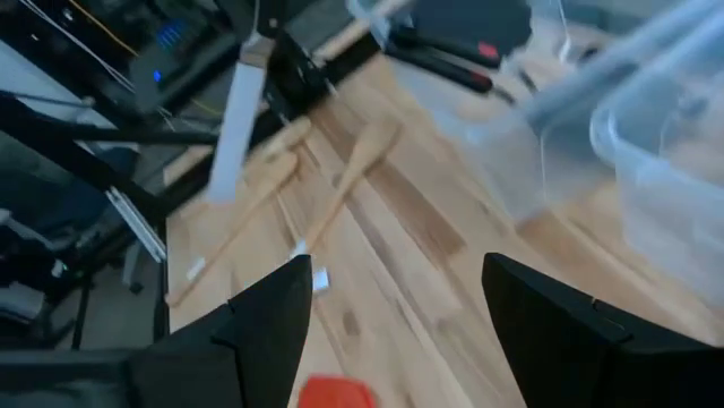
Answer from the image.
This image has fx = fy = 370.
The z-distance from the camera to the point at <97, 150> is 60.9 centimeters.
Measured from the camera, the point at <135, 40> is 287.3 centimeters away.
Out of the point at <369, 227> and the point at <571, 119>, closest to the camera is the point at <571, 119>.
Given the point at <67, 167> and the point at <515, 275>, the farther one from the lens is the point at <67, 167>.
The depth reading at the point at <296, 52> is 68.9 centimeters.
